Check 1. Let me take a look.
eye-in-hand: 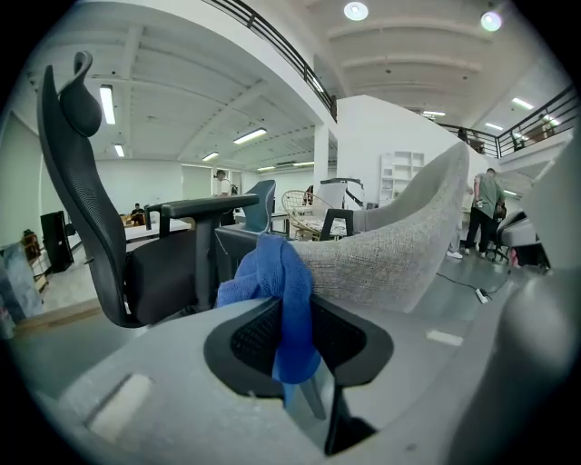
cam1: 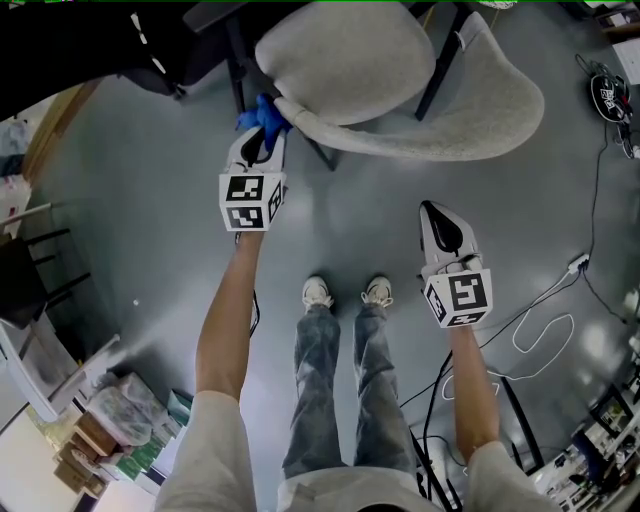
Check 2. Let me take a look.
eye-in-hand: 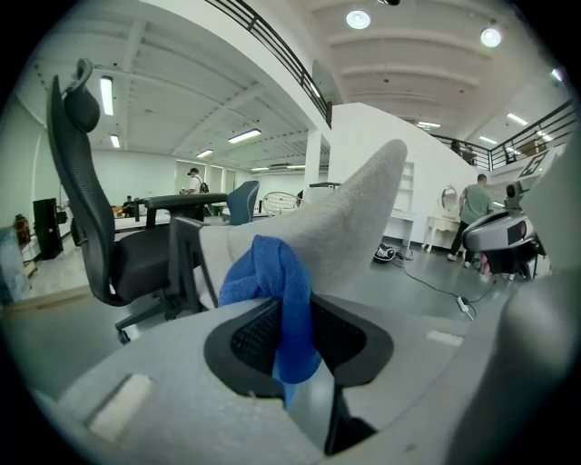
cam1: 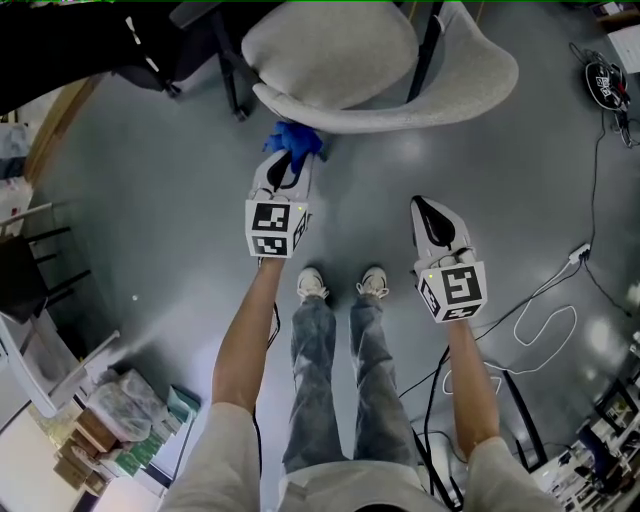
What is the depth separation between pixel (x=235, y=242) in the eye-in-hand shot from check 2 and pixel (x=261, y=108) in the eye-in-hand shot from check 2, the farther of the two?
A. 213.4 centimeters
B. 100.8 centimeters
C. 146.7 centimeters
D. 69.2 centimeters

A. 213.4 centimeters

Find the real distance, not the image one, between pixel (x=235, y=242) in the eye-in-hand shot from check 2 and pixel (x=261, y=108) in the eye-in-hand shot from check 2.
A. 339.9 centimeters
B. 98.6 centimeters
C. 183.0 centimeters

A. 339.9 centimeters

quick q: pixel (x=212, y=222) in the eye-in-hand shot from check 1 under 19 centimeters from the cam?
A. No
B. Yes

A. No

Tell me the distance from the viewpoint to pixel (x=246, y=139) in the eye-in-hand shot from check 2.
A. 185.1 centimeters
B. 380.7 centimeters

B. 380.7 centimeters

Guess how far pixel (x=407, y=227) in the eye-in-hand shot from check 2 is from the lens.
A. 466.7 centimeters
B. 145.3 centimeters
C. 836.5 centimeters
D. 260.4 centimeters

D. 260.4 centimeters

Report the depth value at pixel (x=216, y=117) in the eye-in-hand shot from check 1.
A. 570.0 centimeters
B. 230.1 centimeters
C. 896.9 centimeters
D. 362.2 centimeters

B. 230.1 centimeters

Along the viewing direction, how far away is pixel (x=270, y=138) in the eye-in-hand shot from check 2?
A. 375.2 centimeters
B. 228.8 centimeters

A. 375.2 centimeters

